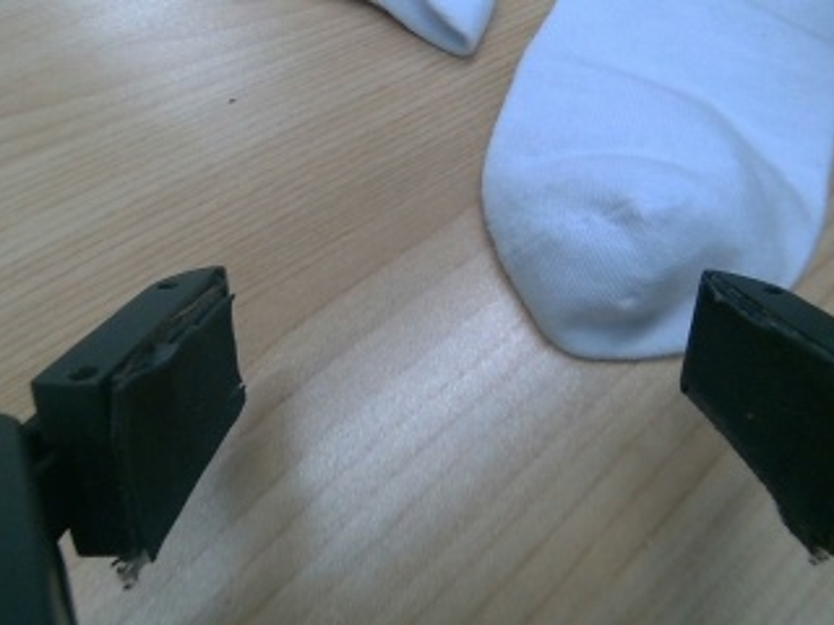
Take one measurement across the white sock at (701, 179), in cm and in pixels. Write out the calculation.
Real size ≈ 8.6 cm
Endpoints: (486, 179), (827, 179)
Size in the image = 827 − 486 = 341 px
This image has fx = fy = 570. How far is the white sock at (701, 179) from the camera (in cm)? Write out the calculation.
Depth = focal length × real size / size in the image = 570 × 8.6 / 341 = 14.4 cm
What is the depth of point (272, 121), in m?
0.150
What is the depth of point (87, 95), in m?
0.154
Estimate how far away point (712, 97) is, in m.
0.150
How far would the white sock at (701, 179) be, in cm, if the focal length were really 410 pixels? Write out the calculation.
Depth = focal length × real size / size in the image = 410 × 8.6 / 341 = 10.3 cm
